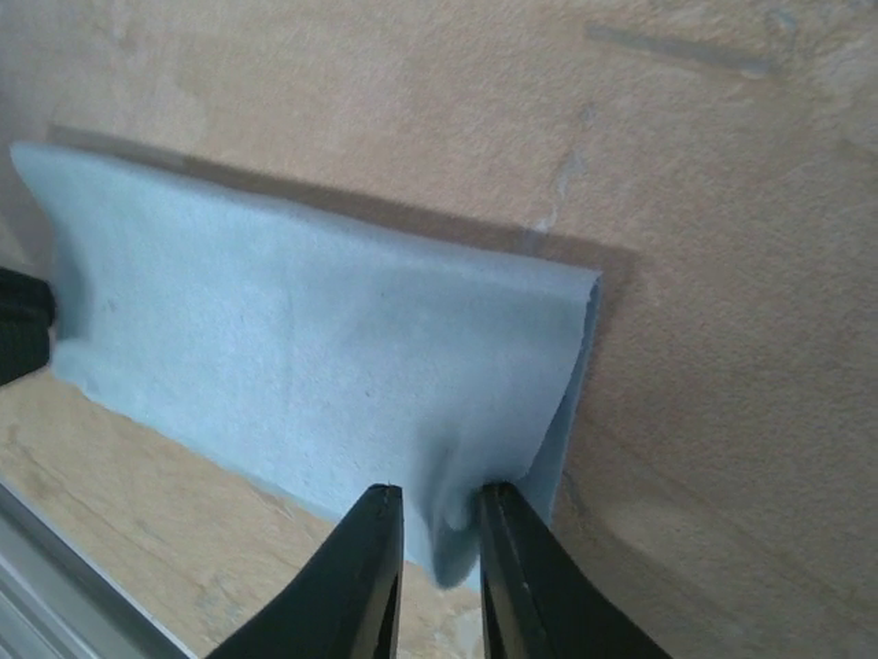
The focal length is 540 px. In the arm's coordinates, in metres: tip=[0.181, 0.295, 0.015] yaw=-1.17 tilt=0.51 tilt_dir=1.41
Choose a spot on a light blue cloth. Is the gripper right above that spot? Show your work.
Light blue cloth: at (327, 353)
Spot straight below the gripper: (448, 507)
Gap right in the image ≈ -0.027 m
Gap up in the image ≈ 0.026 m
Image right, in the arm's axes = (cos(yaw), sin(yaw)) = (cos(-1.17), sin(-1.17)) = (0.390, -0.921)
Image up, in the arm's axes = (-sin(yaw), cos(yaw)) = (0.921, 0.390)
Move = gap right * image right + gap up * image up = -0.027 * (0.390, -0.921) + 0.026 * (0.921, 0.390) = (0.013, 0.035) m
Target = tip + move = (0.181, 0.295) + (0.013, 0.035) = (0.194, 0.330) m
Distance to move = sqrt(0.013^2 + 0.035^2) = 0.037 m
Lined up (within 0.02 m)? 0.037 >= 0.02, so no
